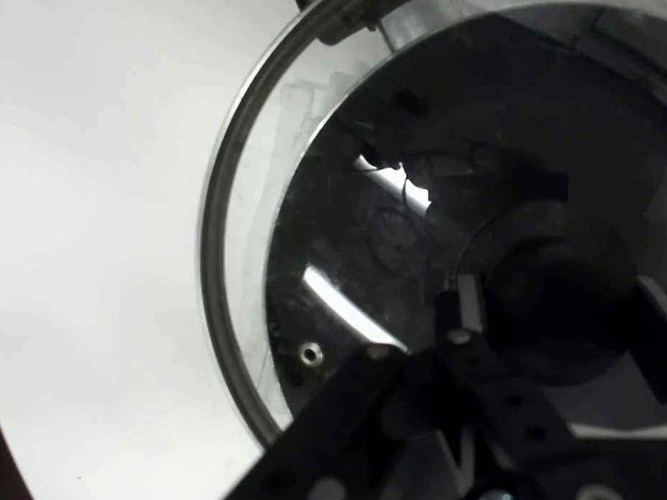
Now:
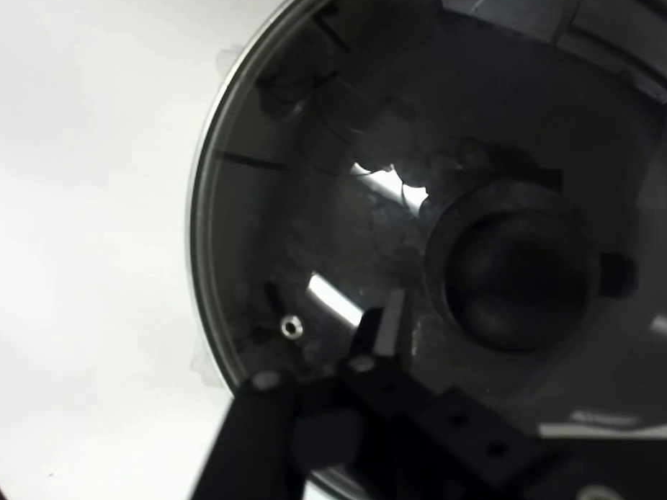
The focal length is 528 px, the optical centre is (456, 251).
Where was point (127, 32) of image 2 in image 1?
[199, 57]
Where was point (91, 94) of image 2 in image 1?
[158, 113]
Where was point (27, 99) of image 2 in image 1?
[96, 112]
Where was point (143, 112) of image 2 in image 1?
[206, 133]
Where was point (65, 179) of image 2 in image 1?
[123, 191]
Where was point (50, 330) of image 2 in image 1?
[91, 334]
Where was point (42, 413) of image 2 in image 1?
[74, 415]
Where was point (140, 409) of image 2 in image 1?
[170, 418]
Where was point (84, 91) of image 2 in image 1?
[152, 110]
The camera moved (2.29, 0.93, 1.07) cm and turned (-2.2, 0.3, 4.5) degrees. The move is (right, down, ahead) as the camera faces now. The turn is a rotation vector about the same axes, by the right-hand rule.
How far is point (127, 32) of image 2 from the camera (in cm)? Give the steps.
Same point in image 1: (199, 57)
Lens distortion: small
Corrected for the turn = (199, 57) rotated by (2.2, -0.3, -4.5) degrees = (176, 54)
Shift in x = 176 − 127 = 49 px
Pixels from centre = 176 − 456 = -280 px
Depth = (focal length × move right − pixels from centre × move ahead) / shift = (528 × 2.29 − (-280) × 1.07) / 49 = (1209.12 − (-299.6)) / 49 = 1508.72 / 49 = 30.8 cm
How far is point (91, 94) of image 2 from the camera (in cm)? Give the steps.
Same point in image 1: (158, 113)
Lens distortion: small
Corrected for the turn = (158, 113) rotated by (2.2, -0.3, -4.5) degrees = (140, 115)
Shift in x = 140 − 91 = 49 px
Pixels from centre = 140 − 456 = -316 px
Depth = (focal length × move right − pixels from centre × move ahead) / shift = (528 × 2.29 − (-316) × 1.07) / 49 = (1209.12 − (-338.12)) / 49 = 1547.24 / 49 = 31.6 cm
